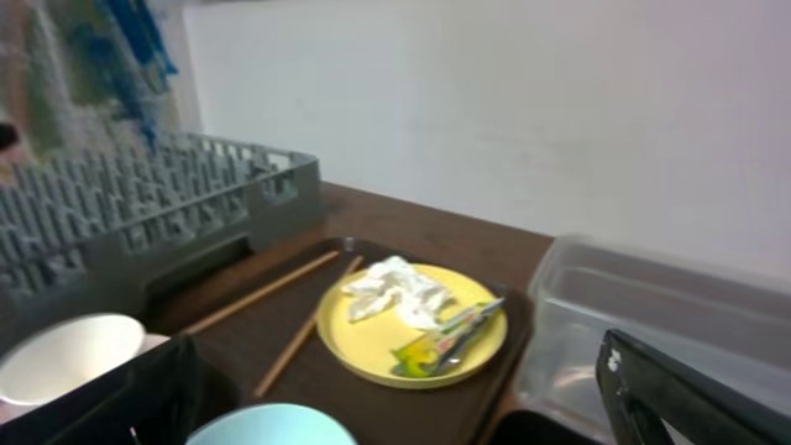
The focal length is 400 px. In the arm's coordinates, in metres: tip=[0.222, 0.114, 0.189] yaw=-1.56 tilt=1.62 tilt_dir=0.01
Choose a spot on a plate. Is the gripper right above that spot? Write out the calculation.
Plate: pixel (361, 341)
Spot straight below the gripper: below the image
Error right in the image ≈ -0.032 m
Error up in the image ≈ 0.241 m
Image right, in the arm's axes = (cos(yaw), sin(yaw)) = (cos(-1.56), sin(-1.56)) = (0.011, -1.000)
Image up, in the arm's axes = (-sin(yaw), cos(yaw)) = (1.000, 0.011)
Move = error right × image right + error up × image up = -0.032 × (0.011, -1.000) + 0.241 × (1.000, 0.011) = (0.241, 0.035) m
Target = tip + move = (0.222, 0.114) + (0.241, 0.035) = (0.463, 0.149) m
Distance to move = √(0.241² + 0.035²) = 0.244 m
Lined up (within 0.02 m)? 0.244 ≥ 0.02, so no
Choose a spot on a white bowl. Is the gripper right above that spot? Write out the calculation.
White bowl: pixel (89, 344)
Spot straight below the gripper: below the image
Error right in the image ≈ -0.204 m
Error up in the image ≈ 0.141 m
Image right, in the arm's axes = (cos(yaw), sin(yaw)) = (cos(-1.56), sin(-1.56)) = (0.011, -1.000)
Image up, in the arm's axes = (-sin(yaw), cos(yaw)) = (1.000, 0.011)
Move = error right × image right + error up × image up = -0.204 × (0.011, -1.000) + 0.141 × (1.000, 0.011) = (0.139, 0.206) m
Target = tip + move = (0.222, 0.114) + (0.139, 0.206) = (0.361, 0.320) m
Distance to move = √(0.139² + 0.206²) = 0.249 m
Lined up (within 0.02 m)? 0.249 ≥ 0.02, so no
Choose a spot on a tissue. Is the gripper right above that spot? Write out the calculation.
Tissue: pixel (391, 286)
Spot straight below the gripper: below the image
Error right in the image ≈ -0.004 m
Error up in the image ≈ 0.313 m
Image right, in the arm's axes = (cos(yaw), sin(yaw)) = (cos(-1.56), sin(-1.56)) = (0.011, -1.000)
Image up, in the arm's axes = (-sin(yaw), cos(yaw)) = (1.000, 0.011)
Move = error right × image right + error up × image up = -0.004 × (0.011, -1.000) + 0.313 × (1.000, 0.011) = (0.313, 0.007) m
Target = tip + move = (0.222, 0.114) + (0.313, 0.007) = (0.535, 0.121) m
Distance to move = √(0.313² + 0.007²) = 0.313 m
Lined up (within 0.02 m)? 0.313 ≥ 0.02, so no
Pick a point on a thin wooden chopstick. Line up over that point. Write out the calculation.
Thin wooden chopstick: pixel (303, 334)
Spot straight below the gripper: below the image
Error right in the image ≈ -0.089 m
Error up in the image ≈ 0.247 m
Image right, in the arm's axes = (cos(yaw), sin(yaw)) = (cos(-1.56), sin(-1.56)) = (0.011, -1.000)
Image up, in the arm's axes = (-sin(yaw), cos(yaw)) = (1.000, 0.011)
Move = error right × image right + error up × image up = -0.089 × (0.011, -1.000) + 0.247 × (1.000, 0.011) = (0.246, 0.092) m
Target = tip + move = (0.222, 0.114) + (0.246, 0.092) = (0.468, 0.206) m
Distance to move = √(0.246² + 0.092²) = 0.263 m
Lined up before moving (within 0.02 m)? 0.263 ≥ 0.02, so no
